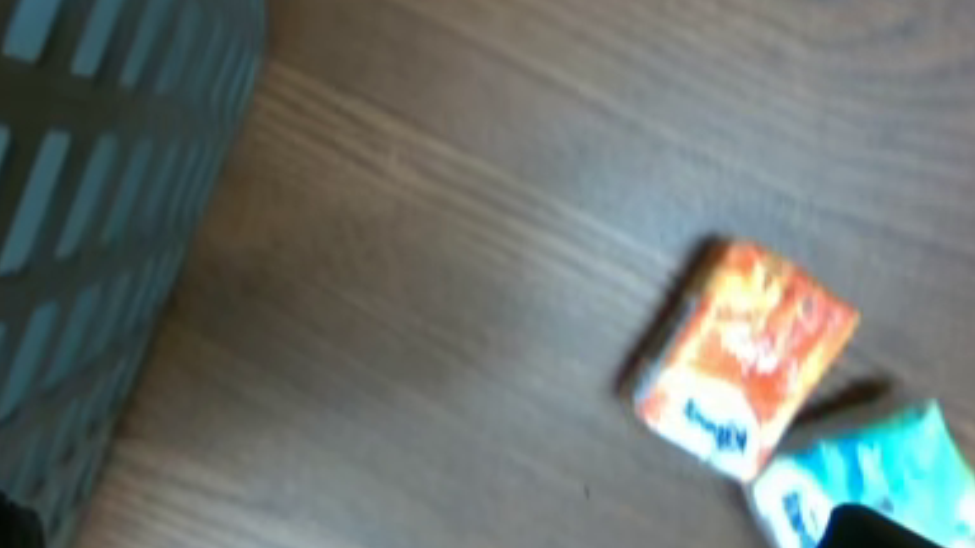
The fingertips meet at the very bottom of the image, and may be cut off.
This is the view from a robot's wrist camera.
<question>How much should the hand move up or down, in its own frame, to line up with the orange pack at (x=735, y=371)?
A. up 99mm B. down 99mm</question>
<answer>B</answer>
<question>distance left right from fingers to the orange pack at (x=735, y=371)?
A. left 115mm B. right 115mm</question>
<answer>B</answer>
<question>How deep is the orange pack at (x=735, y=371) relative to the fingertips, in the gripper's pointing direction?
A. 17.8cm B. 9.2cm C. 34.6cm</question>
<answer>A</answer>
